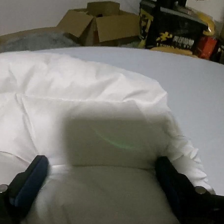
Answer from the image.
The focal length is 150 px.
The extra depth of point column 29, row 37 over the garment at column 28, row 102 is 0.99 m.
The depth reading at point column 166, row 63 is 0.29 m.
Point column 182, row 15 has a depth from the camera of 0.94 m.
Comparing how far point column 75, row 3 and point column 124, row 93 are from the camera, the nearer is point column 124, row 93.
